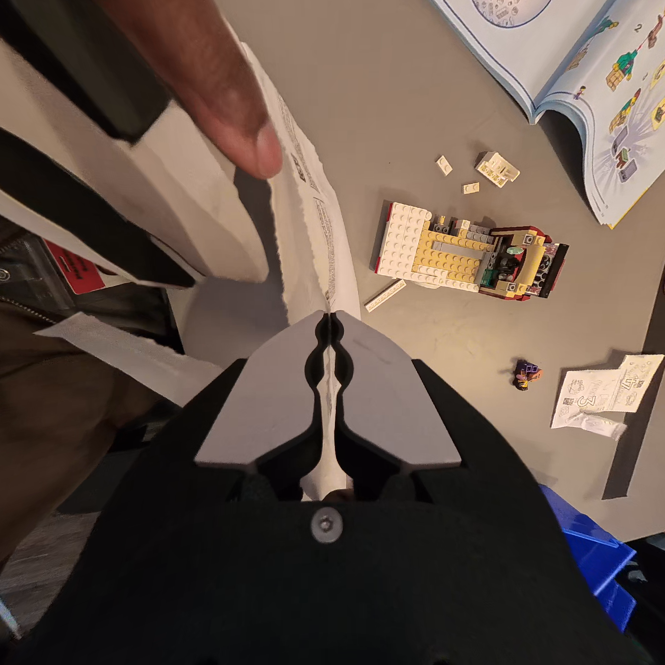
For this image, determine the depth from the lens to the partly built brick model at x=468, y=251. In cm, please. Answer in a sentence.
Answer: Looking through the camera, the partly built brick model at x=468, y=251 is about 27.3 cm away.
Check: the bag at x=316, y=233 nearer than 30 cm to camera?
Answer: yes
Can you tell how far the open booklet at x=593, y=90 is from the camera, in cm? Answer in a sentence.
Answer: The distance from the camera to the open booklet at x=593, y=90 is 22.5 cm.
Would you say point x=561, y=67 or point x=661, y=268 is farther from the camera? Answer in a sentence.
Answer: Of point x=561, y=67 and point x=661, y=268, the one sitting further away is point x=661, y=268.
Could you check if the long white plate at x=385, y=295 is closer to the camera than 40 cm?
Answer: yes
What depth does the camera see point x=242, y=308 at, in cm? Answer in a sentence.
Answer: Measured from the camera, point x=242, y=308 is 27.8 cm away.
